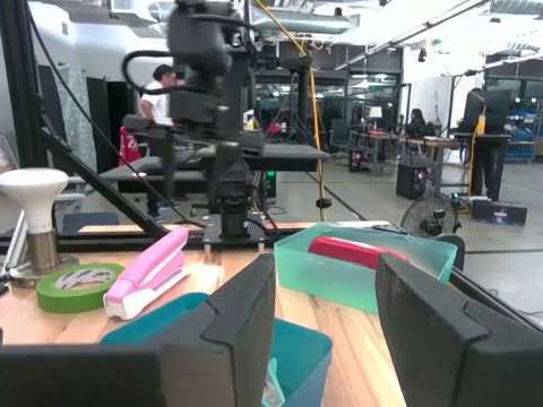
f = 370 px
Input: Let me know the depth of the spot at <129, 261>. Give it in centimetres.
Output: 69 centimetres
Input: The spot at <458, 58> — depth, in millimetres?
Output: 4948 millimetres
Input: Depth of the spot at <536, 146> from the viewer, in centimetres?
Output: 515 centimetres
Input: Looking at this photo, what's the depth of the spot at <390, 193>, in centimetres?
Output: 482 centimetres
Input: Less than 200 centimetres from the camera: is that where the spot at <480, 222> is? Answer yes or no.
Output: no
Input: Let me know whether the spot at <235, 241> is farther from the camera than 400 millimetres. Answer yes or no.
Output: yes
